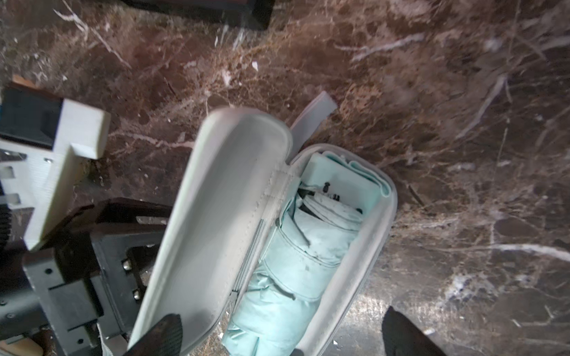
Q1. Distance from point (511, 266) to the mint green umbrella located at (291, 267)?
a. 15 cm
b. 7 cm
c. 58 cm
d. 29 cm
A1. a. 15 cm

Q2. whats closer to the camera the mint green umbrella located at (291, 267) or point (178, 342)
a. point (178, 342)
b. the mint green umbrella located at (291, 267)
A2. a. point (178, 342)

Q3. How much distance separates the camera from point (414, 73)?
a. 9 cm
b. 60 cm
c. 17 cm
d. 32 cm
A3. c. 17 cm

